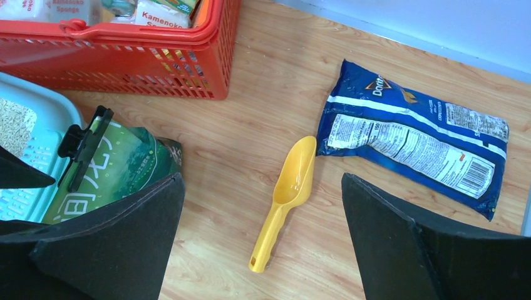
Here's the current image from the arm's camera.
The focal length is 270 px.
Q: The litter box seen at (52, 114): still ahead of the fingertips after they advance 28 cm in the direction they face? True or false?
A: False.
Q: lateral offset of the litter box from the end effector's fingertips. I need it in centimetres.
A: My estimate is 30.8 cm left.
